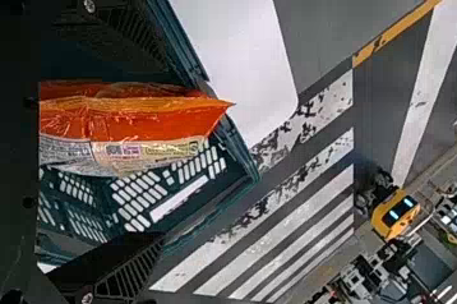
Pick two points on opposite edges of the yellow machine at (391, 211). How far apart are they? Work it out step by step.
Physical span ≈ 51.1 cm
Edge pixels: (381, 201), (406, 227)
Apparent span = √((406 - 381)² + (227 - 201)²) = 36 px
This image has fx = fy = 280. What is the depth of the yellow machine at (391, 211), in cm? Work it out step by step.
Distance from the camera = focal length × physical span / apparent span = 280 × 51.1 / 36 = 397.4 cm
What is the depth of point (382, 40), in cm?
194.8
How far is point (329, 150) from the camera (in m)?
2.596
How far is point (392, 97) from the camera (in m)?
2.649
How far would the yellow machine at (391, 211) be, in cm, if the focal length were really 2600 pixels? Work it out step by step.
Distance from the camera = focal length × physical span / apparent span = 2600 × 51.1 / 36 = 3690.6 cm
